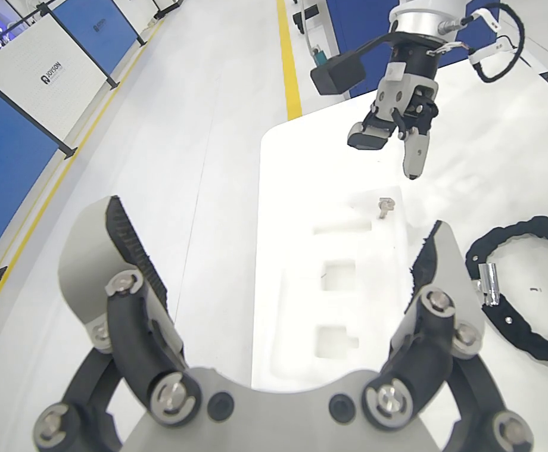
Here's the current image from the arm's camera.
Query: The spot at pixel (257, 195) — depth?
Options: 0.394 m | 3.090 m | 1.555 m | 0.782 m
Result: 1.555 m
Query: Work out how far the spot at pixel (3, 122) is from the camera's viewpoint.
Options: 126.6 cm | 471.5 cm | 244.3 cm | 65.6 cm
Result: 244.3 cm
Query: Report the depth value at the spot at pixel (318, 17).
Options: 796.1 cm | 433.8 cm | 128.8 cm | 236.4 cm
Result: 236.4 cm
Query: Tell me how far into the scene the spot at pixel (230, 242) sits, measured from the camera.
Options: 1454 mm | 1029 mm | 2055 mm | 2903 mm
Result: 1454 mm
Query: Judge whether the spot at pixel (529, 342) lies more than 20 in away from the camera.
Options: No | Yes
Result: No
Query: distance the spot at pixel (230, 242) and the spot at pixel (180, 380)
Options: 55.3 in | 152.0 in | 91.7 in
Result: 55.3 in
